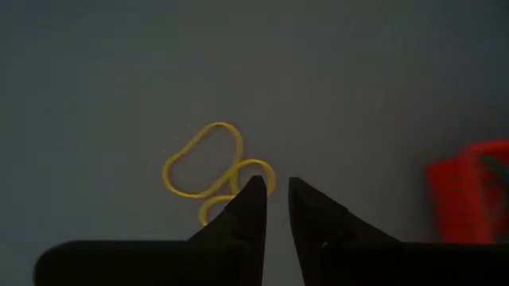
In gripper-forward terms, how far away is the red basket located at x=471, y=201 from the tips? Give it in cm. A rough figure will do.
2

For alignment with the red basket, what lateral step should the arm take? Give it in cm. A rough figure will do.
right 11

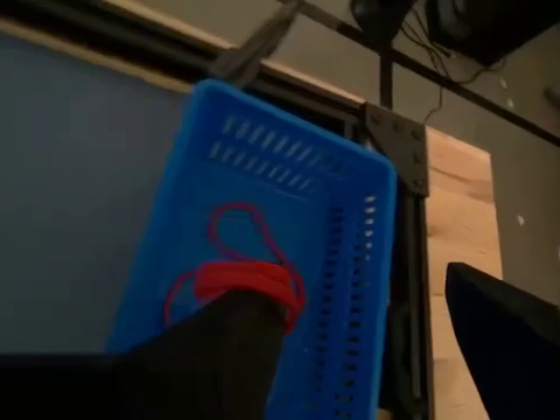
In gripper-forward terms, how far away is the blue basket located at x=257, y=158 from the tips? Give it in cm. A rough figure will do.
12

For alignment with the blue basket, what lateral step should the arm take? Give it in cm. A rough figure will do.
left 5

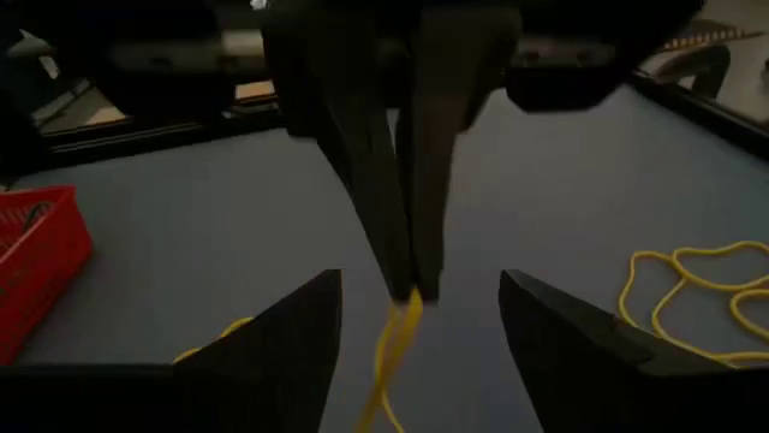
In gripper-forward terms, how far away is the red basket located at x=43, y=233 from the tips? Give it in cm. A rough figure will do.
16

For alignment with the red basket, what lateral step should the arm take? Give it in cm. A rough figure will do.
left 26

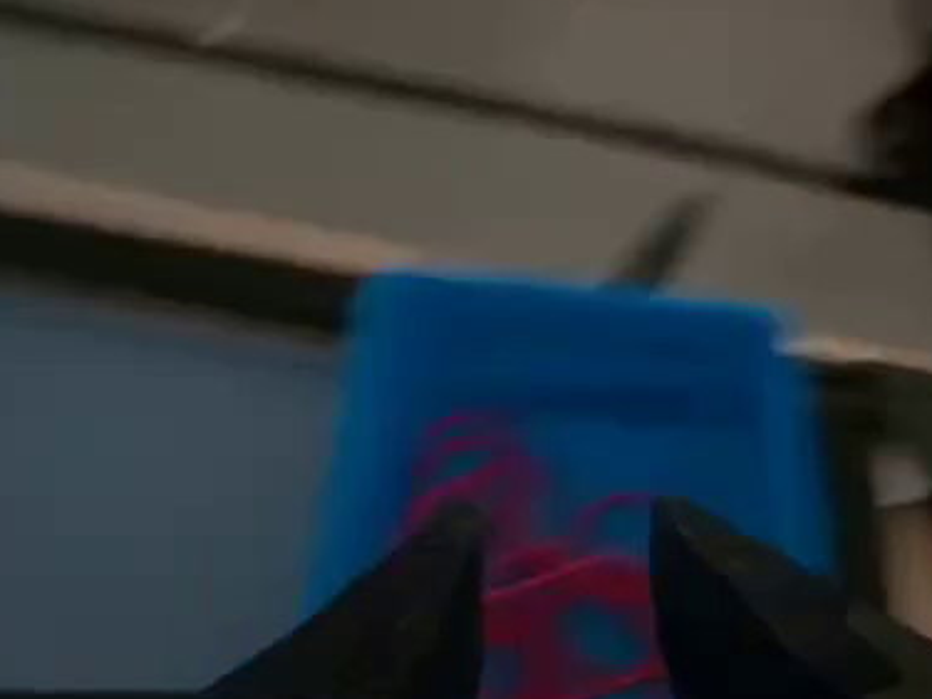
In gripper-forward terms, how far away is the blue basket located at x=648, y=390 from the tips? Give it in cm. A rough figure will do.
13

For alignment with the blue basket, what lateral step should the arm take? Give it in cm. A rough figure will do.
right 3

